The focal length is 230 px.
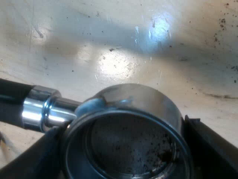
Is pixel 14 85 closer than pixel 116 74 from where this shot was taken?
Yes

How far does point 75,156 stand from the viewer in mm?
112

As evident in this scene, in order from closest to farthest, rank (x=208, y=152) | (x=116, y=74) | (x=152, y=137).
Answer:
(x=208, y=152) → (x=152, y=137) → (x=116, y=74)

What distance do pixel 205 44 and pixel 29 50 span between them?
19.4 centimetres

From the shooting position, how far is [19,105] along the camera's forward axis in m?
0.120

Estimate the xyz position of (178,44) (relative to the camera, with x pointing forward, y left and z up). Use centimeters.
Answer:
(22.3, -5.5, 4.8)

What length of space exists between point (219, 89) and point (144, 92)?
143mm

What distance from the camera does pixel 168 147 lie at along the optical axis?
4.64 inches

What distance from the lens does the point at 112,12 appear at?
0.229 meters

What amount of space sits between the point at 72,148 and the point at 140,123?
0.036 m

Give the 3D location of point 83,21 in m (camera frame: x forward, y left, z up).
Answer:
(0.240, 0.041, 0.075)

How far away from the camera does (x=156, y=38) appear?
0.226 meters

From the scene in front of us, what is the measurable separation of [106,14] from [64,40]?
56 millimetres

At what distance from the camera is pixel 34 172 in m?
0.076

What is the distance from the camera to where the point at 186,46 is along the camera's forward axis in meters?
0.221

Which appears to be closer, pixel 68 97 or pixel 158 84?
pixel 158 84

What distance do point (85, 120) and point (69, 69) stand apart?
175 millimetres

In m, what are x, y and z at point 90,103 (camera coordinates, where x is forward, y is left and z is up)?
(0.102, 0.014, -0.004)

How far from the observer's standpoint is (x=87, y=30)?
24.2 centimetres

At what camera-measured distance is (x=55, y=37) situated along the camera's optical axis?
0.832 feet

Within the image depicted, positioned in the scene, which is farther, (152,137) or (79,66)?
(79,66)

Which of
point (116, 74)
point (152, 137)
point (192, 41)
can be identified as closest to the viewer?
point (152, 137)

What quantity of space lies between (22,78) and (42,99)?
0.181 meters
